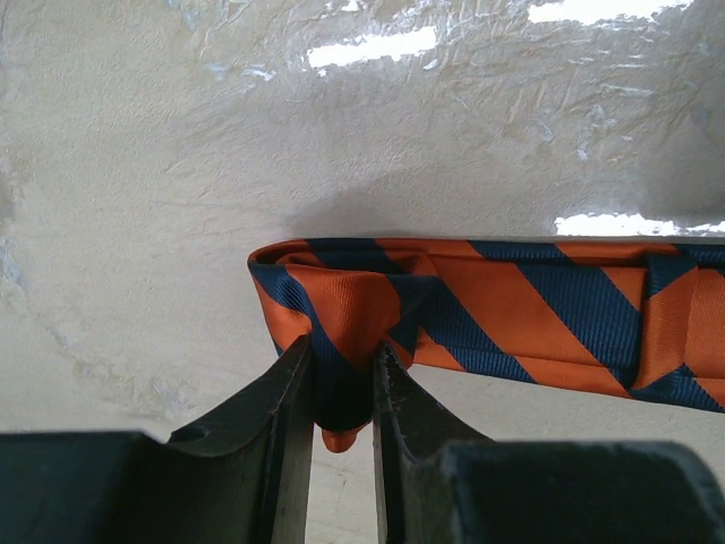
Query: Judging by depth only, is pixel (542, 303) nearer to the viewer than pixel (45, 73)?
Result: Yep.
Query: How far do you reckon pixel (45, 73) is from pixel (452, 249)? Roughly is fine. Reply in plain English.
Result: I get 0.18 metres.
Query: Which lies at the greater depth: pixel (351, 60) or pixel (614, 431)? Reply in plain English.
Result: My answer is pixel (614, 431).
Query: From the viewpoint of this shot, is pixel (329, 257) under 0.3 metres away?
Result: Yep.
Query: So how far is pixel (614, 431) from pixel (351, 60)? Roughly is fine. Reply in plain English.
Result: I'd say 0.16 metres.
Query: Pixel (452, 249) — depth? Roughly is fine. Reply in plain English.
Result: 0.15 metres, roughly.
